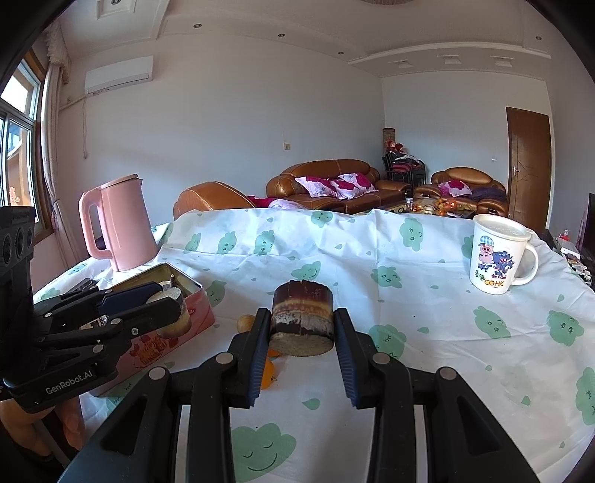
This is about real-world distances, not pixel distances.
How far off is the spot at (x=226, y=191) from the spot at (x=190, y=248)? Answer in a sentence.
Going straight from the spot at (x=190, y=248) to the spot at (x=226, y=191) covers 1.05 m.

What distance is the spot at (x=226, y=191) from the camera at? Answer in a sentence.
The spot at (x=226, y=191) appears at a camera distance of 1.44 m.

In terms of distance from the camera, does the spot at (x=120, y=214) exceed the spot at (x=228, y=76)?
Nope.

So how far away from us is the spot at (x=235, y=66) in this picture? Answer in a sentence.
The distance from the camera to the spot at (x=235, y=66) is 2.05 m.

